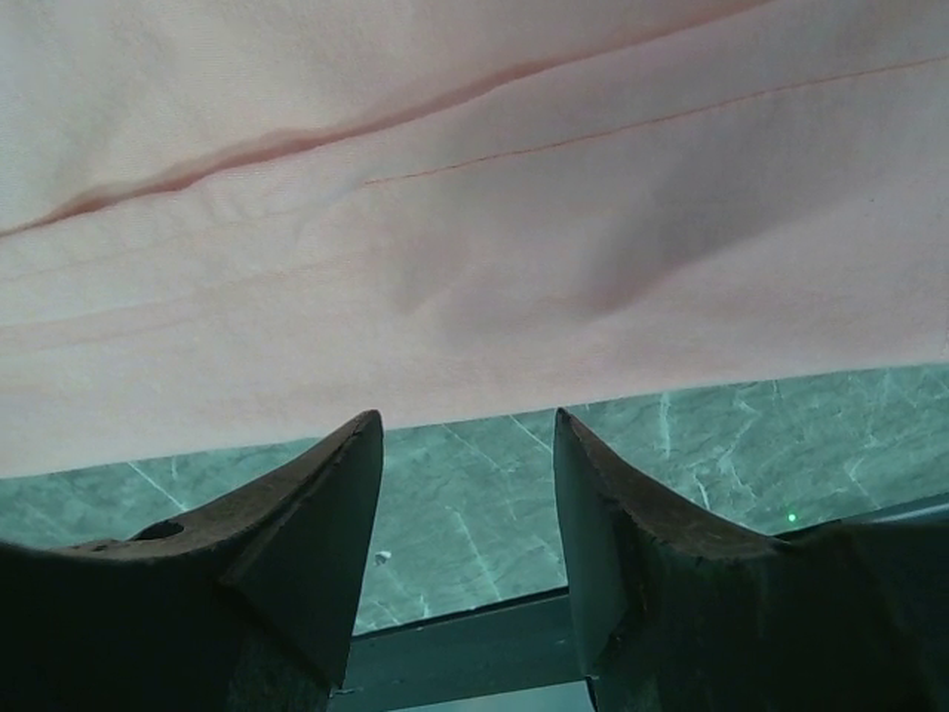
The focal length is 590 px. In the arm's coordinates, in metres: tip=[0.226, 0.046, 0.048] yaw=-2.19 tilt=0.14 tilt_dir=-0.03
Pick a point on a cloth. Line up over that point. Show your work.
Cloth: pixel (288, 215)
Where the gripper would land: (479, 325)
Offset right in the picture ≈ -0.050 m
Offset up in the picture ≈ 0.037 m
Picture right, in the arm's axes = (cos(yaw), sin(yaw)) = (cos(-2.19), sin(-2.19)) = (-0.580, -0.814)
Picture up, in the arm's axes = (-sin(yaw), cos(yaw)) = (0.814, -0.580)
Move = offset right · picture right + offset up · picture up = -0.050 · (-0.580, -0.814) + 0.037 · (0.814, -0.580) = (0.059, 0.019) m
New position = tip + move = (0.226, 0.046) + (0.059, 0.019) = (0.285, 0.065) m
Distance to move = √(0.059² + 0.019²) = 0.062 m
Already lined up (within 0.02 m)? 0.062 ≥ 0.02, so no
